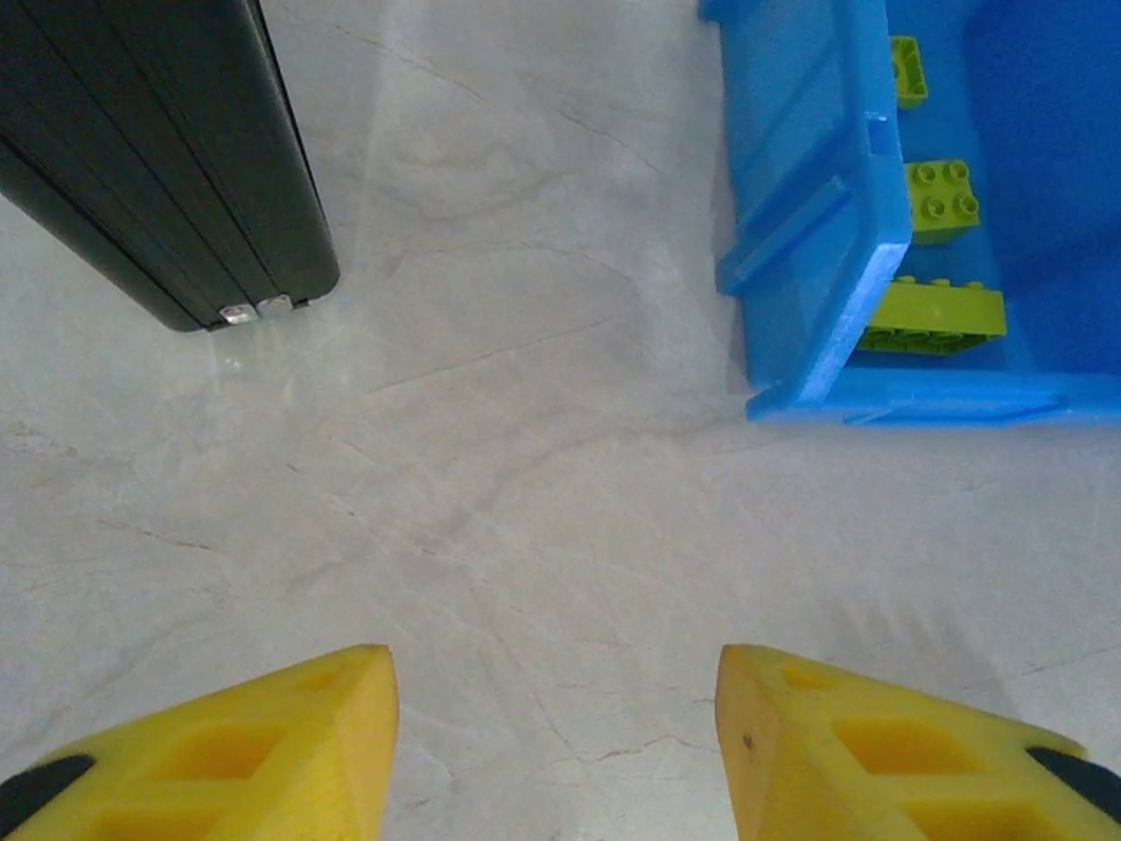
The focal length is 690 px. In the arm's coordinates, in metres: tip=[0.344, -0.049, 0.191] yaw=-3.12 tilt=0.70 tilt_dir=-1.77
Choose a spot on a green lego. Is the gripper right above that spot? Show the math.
Green lego: pixel (932, 319)
Going straight down, the gripper lands at: (470, 620)
Error right in the image ≈ 0.178 m
Error up in the image ≈ 0.113 m
Image right, in the arm's axes = (cos(yaw), sin(yaw)) = (cos(-3.12), sin(-3.12)) = (-1.000, -0.022)
Image up, in the arm's axes = (-sin(yaw), cos(yaw)) = (0.022, -1.000)
Move = error right · image right + error up · image up = 0.178 · (-1.000, -0.022) + 0.113 · (0.022, -1.000) = (-0.176, -0.117) m
Target = tip + move = (0.344, -0.049) + (-0.176, -0.117) = (0.168, -0.166) m
Length of the move = √((-0.176)² + (-0.117)²) = 0.211 m
Lined up (within 0.02 m)? 0.211 ≥ 0.02, so no
